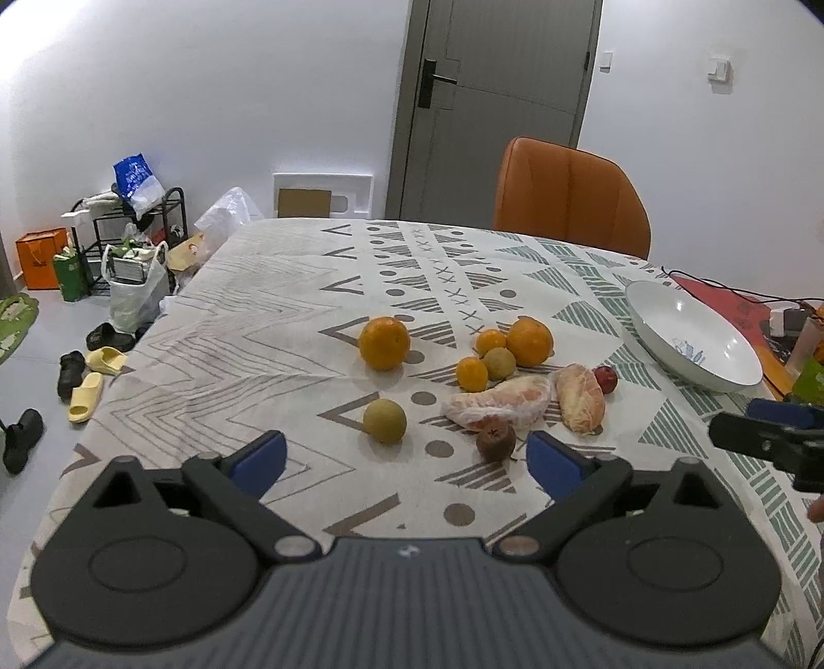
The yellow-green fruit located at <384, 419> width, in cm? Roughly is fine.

My estimate is 3cm.

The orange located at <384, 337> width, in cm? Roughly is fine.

My estimate is 4cm.

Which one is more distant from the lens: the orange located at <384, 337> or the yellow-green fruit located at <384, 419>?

The orange, I'd say.

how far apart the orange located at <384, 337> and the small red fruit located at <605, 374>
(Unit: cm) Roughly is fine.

approx 19cm

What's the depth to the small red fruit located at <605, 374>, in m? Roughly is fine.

0.30m from the camera.

